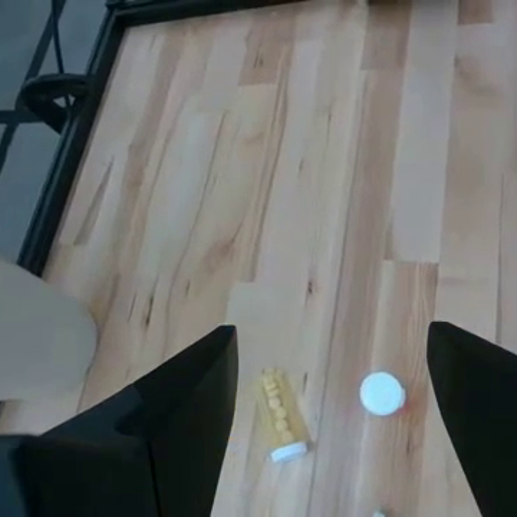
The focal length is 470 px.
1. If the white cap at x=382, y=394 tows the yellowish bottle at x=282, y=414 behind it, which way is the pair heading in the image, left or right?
right
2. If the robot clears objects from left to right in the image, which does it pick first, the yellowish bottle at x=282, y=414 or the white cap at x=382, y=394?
the yellowish bottle
